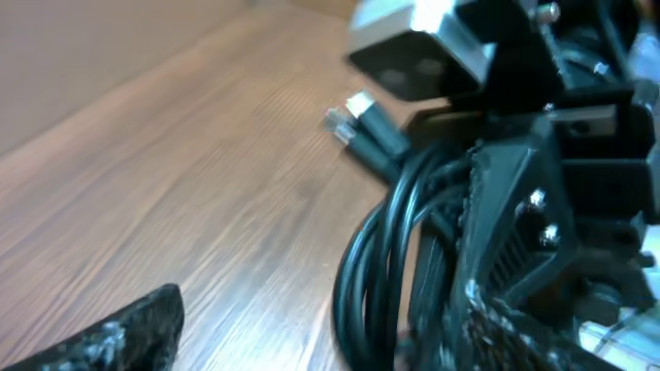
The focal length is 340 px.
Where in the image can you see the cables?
[373, 262]

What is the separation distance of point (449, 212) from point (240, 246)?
1.179 ft

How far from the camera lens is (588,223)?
139 mm

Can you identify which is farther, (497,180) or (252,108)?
(252,108)

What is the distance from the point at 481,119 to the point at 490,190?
4.0 centimetres

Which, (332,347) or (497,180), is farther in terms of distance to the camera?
(332,347)

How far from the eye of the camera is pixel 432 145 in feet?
0.425

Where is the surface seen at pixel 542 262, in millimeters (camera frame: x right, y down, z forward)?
(88, 32, 138)

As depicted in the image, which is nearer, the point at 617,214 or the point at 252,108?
the point at 617,214

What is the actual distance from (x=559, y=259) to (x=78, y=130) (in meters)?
0.670

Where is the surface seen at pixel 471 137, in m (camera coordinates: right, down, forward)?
(0.058, -0.020, 0.139)

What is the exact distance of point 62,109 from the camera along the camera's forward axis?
0.561 metres

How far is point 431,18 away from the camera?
0.102 metres

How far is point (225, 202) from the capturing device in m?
0.482

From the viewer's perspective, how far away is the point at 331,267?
1.409ft

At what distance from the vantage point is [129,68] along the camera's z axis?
64.2 centimetres

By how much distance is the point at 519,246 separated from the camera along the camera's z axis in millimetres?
134

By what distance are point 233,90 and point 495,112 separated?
585mm
